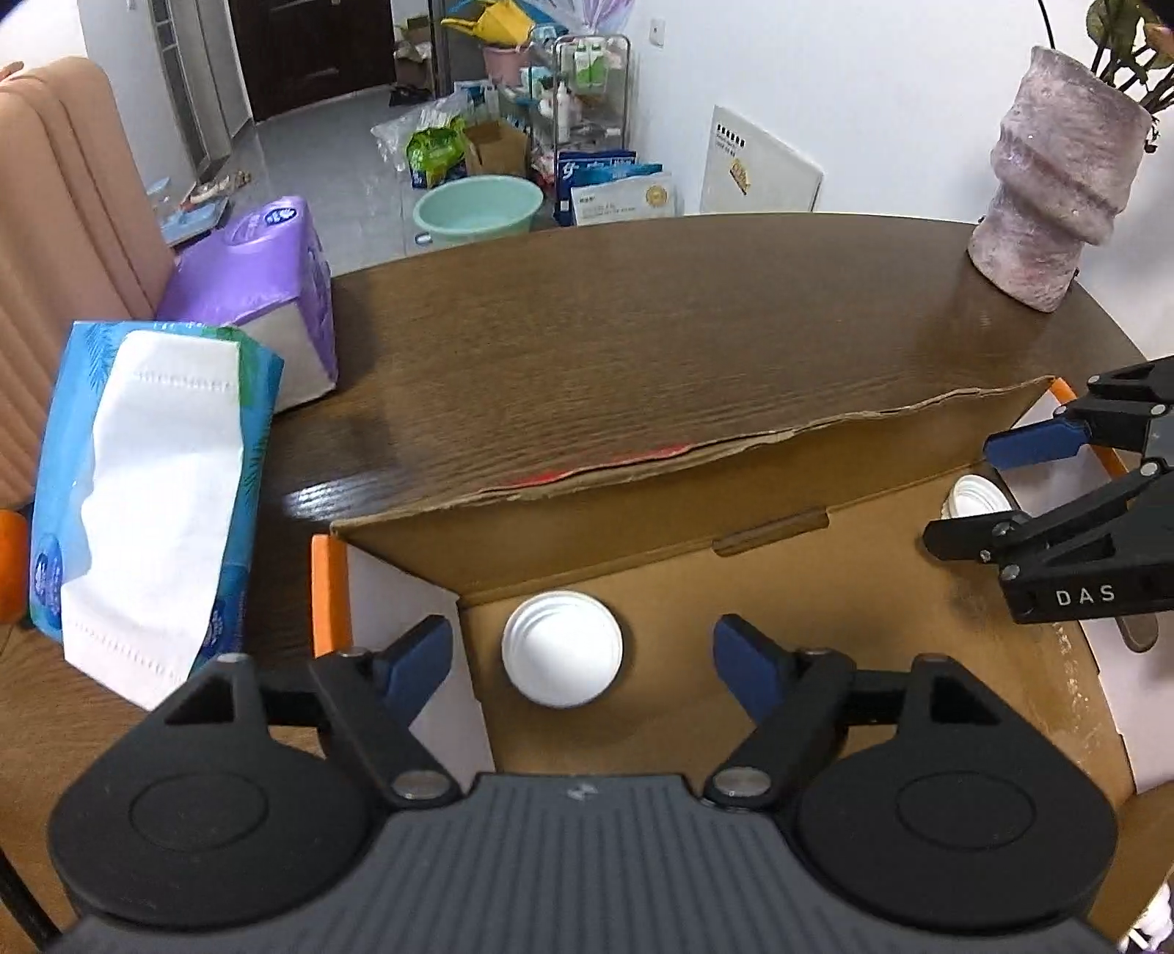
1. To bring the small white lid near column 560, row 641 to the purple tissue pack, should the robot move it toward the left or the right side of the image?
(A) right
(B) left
(B)
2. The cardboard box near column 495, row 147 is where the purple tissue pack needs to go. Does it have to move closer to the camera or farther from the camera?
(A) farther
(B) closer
(A)
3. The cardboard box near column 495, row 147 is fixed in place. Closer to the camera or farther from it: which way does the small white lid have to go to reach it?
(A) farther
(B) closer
(A)
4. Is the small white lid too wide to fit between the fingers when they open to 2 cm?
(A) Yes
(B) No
(A)
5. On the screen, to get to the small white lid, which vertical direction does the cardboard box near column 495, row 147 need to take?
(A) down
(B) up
(A)
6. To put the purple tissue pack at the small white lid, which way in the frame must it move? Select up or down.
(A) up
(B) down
(B)
